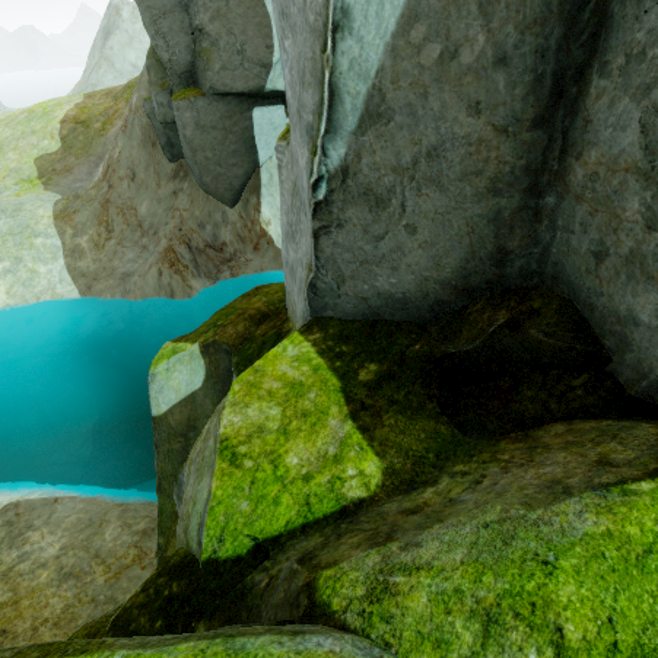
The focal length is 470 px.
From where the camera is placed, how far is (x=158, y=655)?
147 cm

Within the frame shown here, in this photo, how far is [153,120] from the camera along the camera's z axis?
77.3 ft

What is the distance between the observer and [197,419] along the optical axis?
9.14 meters

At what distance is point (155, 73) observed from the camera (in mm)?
21762

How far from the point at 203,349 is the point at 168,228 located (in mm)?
16565

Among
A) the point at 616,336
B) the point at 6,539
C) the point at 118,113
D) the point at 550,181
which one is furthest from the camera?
the point at 118,113

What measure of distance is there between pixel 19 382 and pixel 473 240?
2346 centimetres

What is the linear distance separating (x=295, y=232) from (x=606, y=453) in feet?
15.7

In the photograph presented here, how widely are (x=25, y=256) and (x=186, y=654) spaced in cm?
2802

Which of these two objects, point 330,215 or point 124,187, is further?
point 124,187

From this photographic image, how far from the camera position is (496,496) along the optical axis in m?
2.90

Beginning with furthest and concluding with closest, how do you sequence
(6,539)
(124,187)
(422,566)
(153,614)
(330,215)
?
(124,187)
(6,539)
(330,215)
(153,614)
(422,566)

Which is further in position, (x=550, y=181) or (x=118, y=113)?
(x=118, y=113)

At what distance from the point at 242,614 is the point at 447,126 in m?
4.11

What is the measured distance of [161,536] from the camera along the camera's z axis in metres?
9.27

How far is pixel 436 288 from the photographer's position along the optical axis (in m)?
5.10

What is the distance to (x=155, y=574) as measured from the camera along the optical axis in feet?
13.0

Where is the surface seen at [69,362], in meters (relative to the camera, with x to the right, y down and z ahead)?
(-12.48, 1.64, 22.62)

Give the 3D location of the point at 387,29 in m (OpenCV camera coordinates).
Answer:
(0.46, -2.36, 3.73)

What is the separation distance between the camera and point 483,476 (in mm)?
3488

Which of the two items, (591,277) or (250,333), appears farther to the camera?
(250,333)

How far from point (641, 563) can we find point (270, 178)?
24.3 meters

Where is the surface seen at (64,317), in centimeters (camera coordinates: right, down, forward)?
(-1313, -56, 2345)
